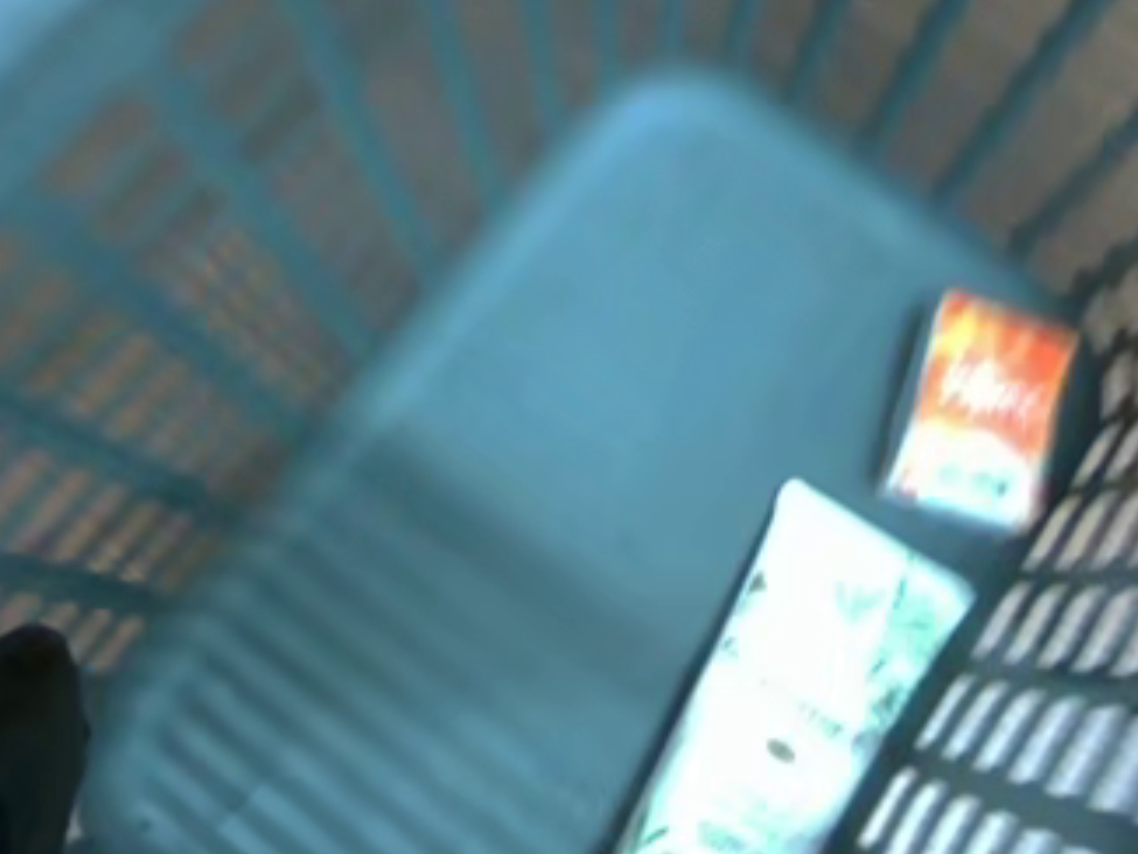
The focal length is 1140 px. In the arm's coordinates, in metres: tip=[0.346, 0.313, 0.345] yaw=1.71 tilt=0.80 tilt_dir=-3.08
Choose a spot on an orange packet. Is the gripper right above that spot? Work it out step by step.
Orange packet: pixel (971, 463)
Going straight down, the gripper lands at: (574, 693)
Offset right in the picture ≈ 0.136 m
Offset up in the picture ≈ 0.077 m
Picture right, in the arm's axes = (cos(yaw), sin(yaw)) = (cos(1.71), sin(1.71)) = (-0.139, 0.990)
Picture up, in the arm's axes = (-sin(yaw), cos(yaw)) = (-0.990, -0.139)
Move = offset right · picture right + offset up · picture up = 0.136 · (-0.139, 0.990) + 0.077 · (-0.990, -0.139) = (-0.095, 0.124) m
Target = tip + move = (0.346, 0.313) + (-0.095, 0.124) = (0.251, 0.437) m
Length of the move = √((-0.095)² + 0.124²) = 0.156 m
Lined up (within 0.02 m)? 0.156 ≥ 0.02, so no
